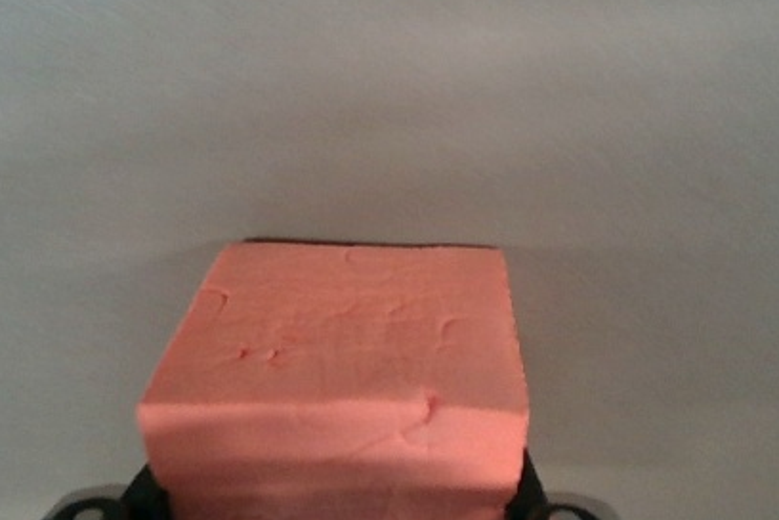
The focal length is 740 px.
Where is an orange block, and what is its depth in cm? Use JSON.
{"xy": [333, 408], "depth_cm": 12.1}
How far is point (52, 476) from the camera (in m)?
0.199
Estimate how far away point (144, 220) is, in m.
0.169
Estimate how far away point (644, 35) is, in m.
0.146
